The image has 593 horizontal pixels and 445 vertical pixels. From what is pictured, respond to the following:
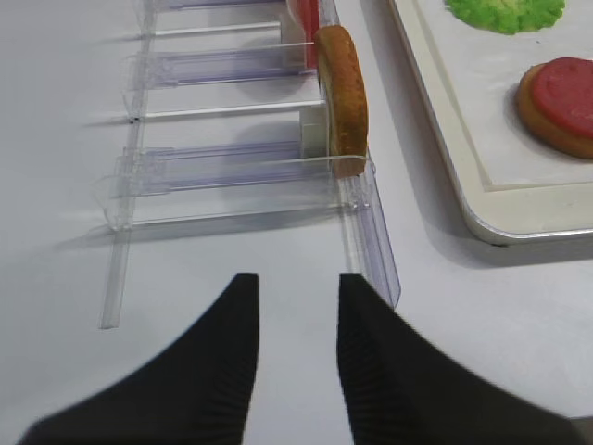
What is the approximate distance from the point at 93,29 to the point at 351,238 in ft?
1.182

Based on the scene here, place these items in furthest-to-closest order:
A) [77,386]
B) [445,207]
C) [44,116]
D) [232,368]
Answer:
1. [44,116]
2. [445,207]
3. [77,386]
4. [232,368]

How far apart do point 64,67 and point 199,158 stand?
18.6 centimetres

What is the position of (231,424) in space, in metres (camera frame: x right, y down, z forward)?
(-0.011, 0.037, 0.076)

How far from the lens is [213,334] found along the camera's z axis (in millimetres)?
85

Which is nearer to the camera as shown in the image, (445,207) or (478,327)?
(478,327)

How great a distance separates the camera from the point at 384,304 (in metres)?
0.099

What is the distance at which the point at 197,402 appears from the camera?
0.061 m

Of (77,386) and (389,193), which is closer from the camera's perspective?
(77,386)

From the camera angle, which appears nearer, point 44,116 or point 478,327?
point 478,327

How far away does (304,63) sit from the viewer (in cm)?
43.9

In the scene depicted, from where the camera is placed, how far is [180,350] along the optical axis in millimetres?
78

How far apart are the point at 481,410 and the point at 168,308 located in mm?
288

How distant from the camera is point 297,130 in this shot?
1.344 ft

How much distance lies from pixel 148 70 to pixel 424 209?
0.297 meters

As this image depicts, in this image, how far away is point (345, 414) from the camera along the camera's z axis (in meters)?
0.188

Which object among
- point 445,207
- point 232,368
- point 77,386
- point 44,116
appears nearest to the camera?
point 232,368

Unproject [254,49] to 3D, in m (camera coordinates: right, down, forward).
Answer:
(-0.044, -0.155, 0.464)

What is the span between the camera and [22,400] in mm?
291

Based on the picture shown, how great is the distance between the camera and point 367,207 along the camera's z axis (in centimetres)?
35.9

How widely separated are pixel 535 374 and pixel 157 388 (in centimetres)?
29.6

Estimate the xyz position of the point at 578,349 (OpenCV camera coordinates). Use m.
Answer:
(0.185, 0.098, 0.302)

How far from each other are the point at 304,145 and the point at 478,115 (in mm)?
165
